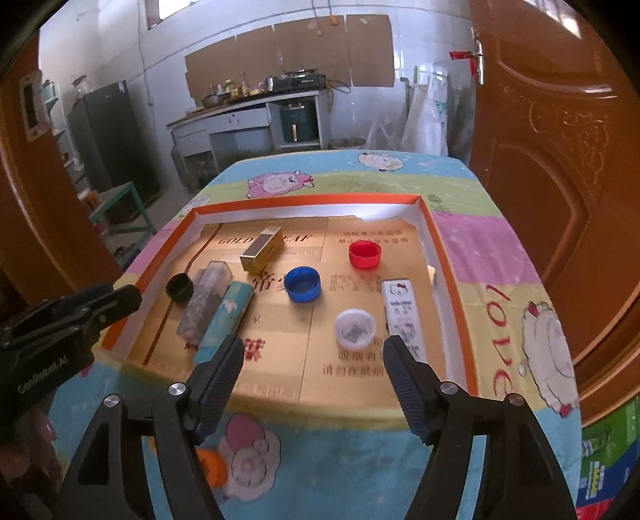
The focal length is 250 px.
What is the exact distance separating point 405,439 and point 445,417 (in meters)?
0.087

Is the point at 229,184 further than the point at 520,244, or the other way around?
the point at 229,184

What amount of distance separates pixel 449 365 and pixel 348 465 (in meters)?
0.098

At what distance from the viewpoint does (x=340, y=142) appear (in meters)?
1.688

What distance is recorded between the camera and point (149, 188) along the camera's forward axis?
2186mm

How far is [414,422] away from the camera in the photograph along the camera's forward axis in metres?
0.070

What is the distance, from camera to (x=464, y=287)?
0.202m

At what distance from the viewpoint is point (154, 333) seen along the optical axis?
0.202 meters

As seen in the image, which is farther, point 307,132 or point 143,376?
point 307,132

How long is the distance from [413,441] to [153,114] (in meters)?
3.041

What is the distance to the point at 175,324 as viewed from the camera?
8.16 inches

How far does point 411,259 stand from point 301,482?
0.678ft

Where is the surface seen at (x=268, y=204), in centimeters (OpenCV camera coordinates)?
(-5.8, -8.6, 29.3)

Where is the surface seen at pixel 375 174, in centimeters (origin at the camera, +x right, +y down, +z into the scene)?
(10.1, -16.9, 38.8)

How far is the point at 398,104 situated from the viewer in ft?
4.905

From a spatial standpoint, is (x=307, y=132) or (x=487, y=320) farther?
(x=307, y=132)

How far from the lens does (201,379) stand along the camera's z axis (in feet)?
0.253

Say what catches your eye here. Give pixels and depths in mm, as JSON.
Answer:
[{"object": "white cap", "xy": [354, 326], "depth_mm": 176}, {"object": "white patterned box", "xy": [402, 310], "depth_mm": 175}, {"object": "gold box", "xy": [261, 247], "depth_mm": 230}, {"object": "orange-rimmed tray", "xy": [424, 211], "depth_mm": 244}, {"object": "teal box", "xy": [225, 321], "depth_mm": 189}, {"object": "black cap", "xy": [179, 287], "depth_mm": 224}]
